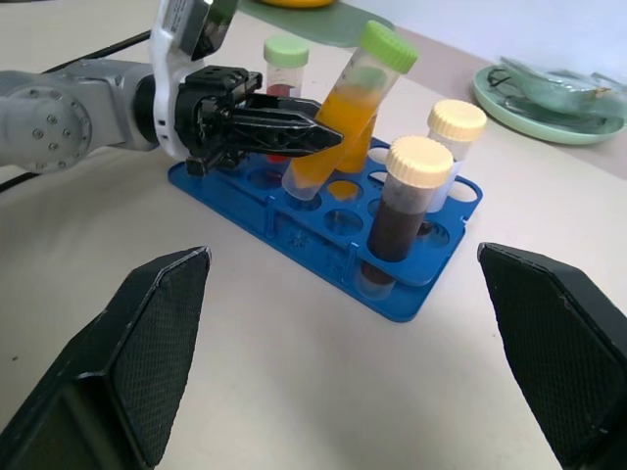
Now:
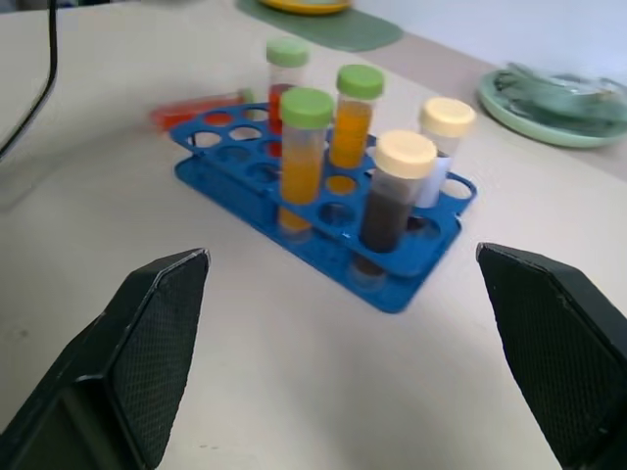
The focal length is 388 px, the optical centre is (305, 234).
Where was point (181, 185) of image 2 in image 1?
[175, 191]
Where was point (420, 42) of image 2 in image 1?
[411, 37]
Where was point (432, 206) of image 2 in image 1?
[438, 210]
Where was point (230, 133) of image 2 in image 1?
hidden
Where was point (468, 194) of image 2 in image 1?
[474, 197]
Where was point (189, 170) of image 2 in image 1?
[184, 175]
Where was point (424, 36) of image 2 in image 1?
[415, 31]
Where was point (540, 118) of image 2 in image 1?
[535, 115]
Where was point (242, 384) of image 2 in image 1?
[252, 405]
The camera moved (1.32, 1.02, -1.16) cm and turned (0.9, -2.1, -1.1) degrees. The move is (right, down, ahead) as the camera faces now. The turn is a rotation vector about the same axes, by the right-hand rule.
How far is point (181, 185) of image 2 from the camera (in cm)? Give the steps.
Match in image 1: (175, 191)
Lens distortion: small
Without the rotation = (175, 191) rotated by (-0.9, 2.1, 1.1) degrees = (192, 195)
Shift in x = 192 - 181 = 11 px
Pixels from centre = 192 - 305 = -113 px
Depth = (focal length * move right - pixels from centre * move ahead) / shift = (388 * 1.32 - (-113) * (-1.16)) / 11 = (512.16 - 131.08) / 11 = 381.08 / 11 = 34.6 cm
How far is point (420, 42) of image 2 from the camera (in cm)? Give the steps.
Match in image 1: (411, 37)
Lens distortion: small
Without the rotation = (411, 37) rotated by (-0.9, 2.1, 1.1) degrees = (429, 45)
Shift in x = 429 - 420 = 9 px, too small to triangulate
Depth ≈ 68.7 cm
